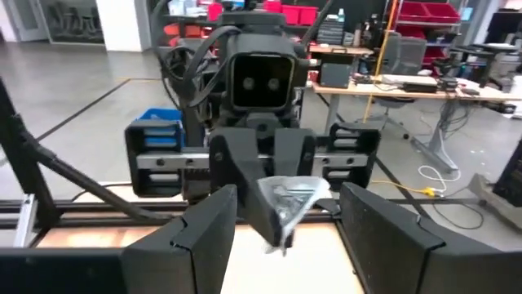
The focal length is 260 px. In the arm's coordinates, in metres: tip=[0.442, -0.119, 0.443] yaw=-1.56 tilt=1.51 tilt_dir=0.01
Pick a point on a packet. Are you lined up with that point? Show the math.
Packet: pixel (287, 198)
Where the gripper would land if lowered vertically: (281, 249)
Gap right in the image ≈ 0.003 m
Gap up in the image ≈ 0.024 m
Image right, in the arm's axes = (cos(yaw), sin(yaw)) = (cos(-1.56), sin(-1.56)) = (0.011, -1.000)
Image up, in the arm's axes = (-sin(yaw), cos(yaw)) = (1.000, 0.011)
Move = gap right × image right + gap up × image up = 0.003 × (0.011, -1.000) + 0.024 × (1.000, 0.011) = (0.024, -0.003) m
Goal = tip + move = (0.442, -0.119) + (0.024, -0.003) = (0.466, -0.122) m
Distance to move = √(0.024² + (-0.003)²) = 0.024 m
Lined up (within 0.02 m)? 0.024 ≥ 0.02, so no
